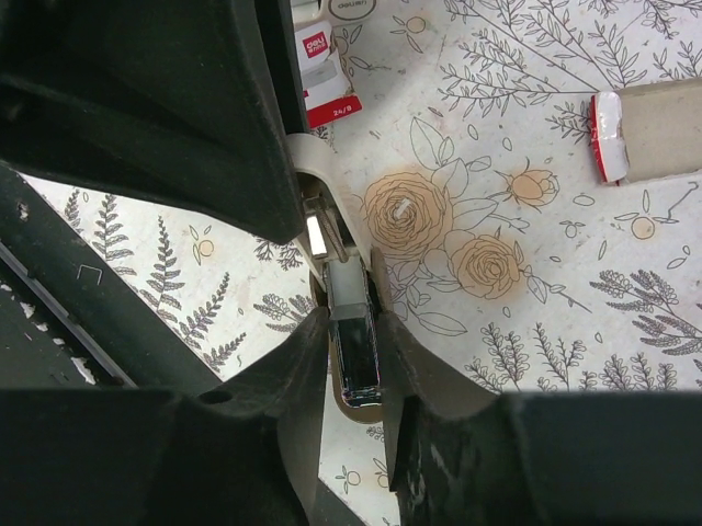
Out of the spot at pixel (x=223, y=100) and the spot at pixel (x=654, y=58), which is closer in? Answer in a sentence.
Looking at the spot at pixel (x=223, y=100) and the spot at pixel (x=654, y=58), the camera sits closer to the spot at pixel (x=223, y=100).

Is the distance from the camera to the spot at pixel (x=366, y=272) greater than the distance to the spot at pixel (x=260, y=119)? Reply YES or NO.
YES.

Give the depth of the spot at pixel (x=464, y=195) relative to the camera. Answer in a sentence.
The camera sees the spot at pixel (x=464, y=195) at a depth of 0.184 m.

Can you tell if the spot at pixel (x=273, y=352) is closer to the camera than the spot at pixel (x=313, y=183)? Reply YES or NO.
YES.

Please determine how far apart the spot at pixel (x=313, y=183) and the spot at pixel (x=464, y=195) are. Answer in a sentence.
The distance separating the spot at pixel (x=313, y=183) and the spot at pixel (x=464, y=195) is roughly 0.082 m.

